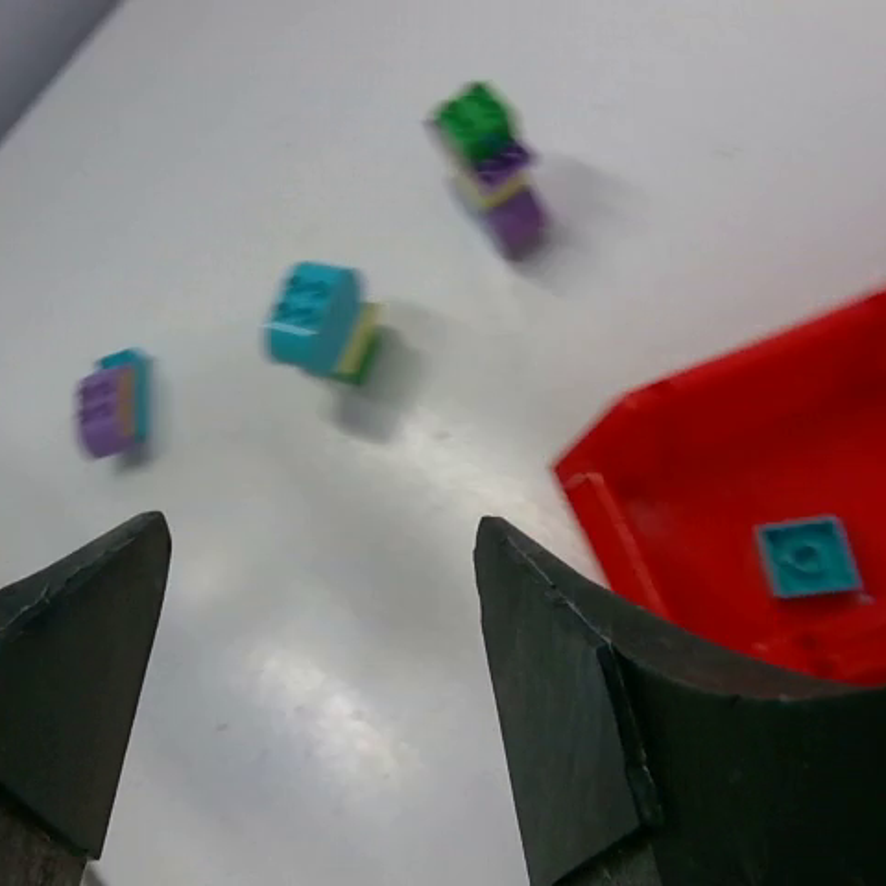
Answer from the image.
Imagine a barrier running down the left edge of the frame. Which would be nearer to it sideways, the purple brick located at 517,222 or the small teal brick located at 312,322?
The small teal brick
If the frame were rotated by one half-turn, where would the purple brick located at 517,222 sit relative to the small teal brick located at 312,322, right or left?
Left
